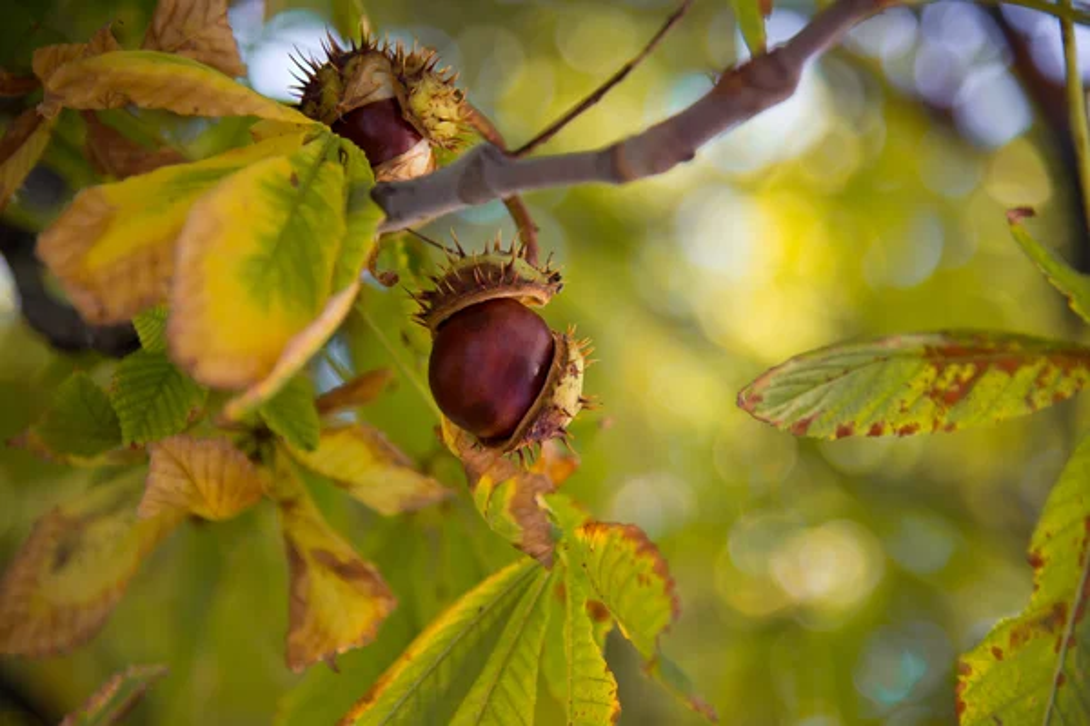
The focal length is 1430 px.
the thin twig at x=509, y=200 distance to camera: 386 mm
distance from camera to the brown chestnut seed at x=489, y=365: 373 mm
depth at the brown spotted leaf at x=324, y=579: 387 mm
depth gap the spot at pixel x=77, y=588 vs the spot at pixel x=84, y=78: 55 mm
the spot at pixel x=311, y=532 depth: 397 mm
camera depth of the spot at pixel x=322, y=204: 293 mm
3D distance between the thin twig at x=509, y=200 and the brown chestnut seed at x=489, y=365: 47 mm
